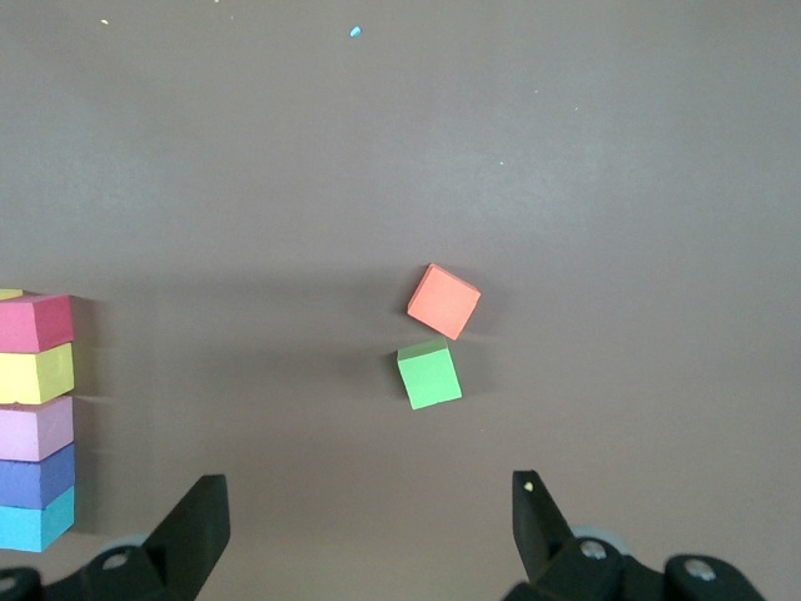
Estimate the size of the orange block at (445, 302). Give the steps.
Physical span ~ 6.4 cm
Endpoints: (418, 287), (469, 316)
Span in the image = sqrt((469 - 418)**2 + (316 - 287)**2) = 59 px
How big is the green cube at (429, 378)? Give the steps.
Physical span ~ 6.9 cm
Endpoints: (420, 344), (436, 402)
Span in the image = sqrt((436 - 420)**2 + (402 - 344)**2) = 60 px
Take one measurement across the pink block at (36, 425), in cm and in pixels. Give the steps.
Physical span ~ 6.7 cm
Endpoints: (36, 406), (36, 461)
Span in the image = 461 - 406 = 55 px
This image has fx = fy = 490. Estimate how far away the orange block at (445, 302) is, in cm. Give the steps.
Depth = focal length * physical span / span in the image = 490 * 6.4 / 59 = 53.2 cm
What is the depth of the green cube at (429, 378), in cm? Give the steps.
Depth = focal length * physical span / span in the image = 490 * 6.9 / 60 = 56.4 cm
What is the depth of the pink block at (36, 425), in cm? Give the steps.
Depth = focal length * physical span / span in the image = 490 * 6.7 / 55 = 59.7 cm
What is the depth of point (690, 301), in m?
0.575
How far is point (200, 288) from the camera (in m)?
0.597
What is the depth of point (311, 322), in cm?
59.8
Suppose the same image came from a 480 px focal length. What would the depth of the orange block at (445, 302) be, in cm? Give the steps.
Depth = focal length * physical span / span in the image = 480 * 6.4 / 59 = 52.1 cm
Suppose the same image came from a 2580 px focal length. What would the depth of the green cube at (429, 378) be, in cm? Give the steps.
Depth = focal length * physical span / span in the image = 2580 * 6.9 / 60 = 296.7 cm
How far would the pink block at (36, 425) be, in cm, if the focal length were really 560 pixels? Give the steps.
Depth = focal length * physical span / span in the image = 560 * 6.7 / 55 = 68.2 cm
